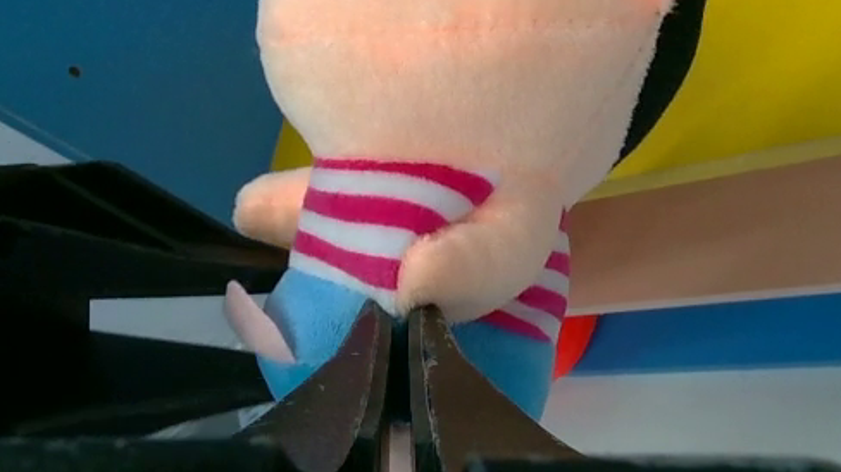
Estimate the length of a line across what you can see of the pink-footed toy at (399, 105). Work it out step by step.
Real size ≈ 7.8 cm
Edges: (271, 90), (626, 132)
Apparent size = sqrt((626 - 271)^2 + (132 - 90)^2) = 357 px
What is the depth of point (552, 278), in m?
0.160
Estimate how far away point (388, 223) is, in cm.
14.0
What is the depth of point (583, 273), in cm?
41.4
